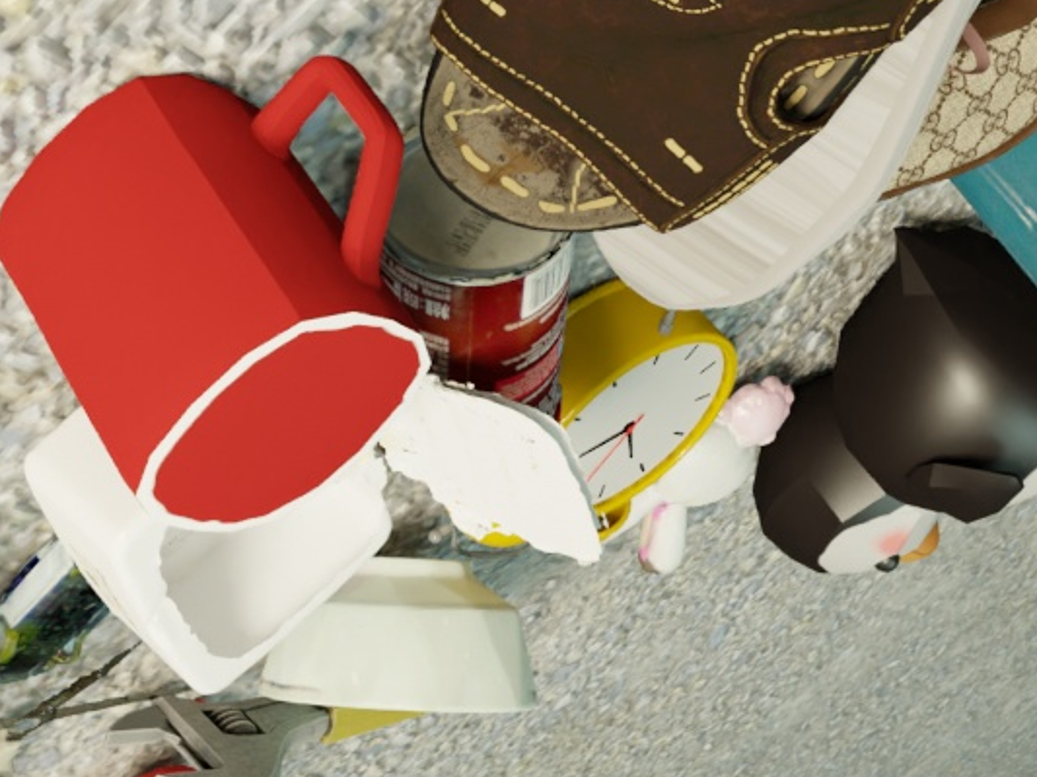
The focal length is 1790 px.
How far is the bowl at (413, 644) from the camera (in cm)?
75.5
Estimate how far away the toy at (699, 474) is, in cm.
86.0
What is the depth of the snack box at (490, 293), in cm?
60.3
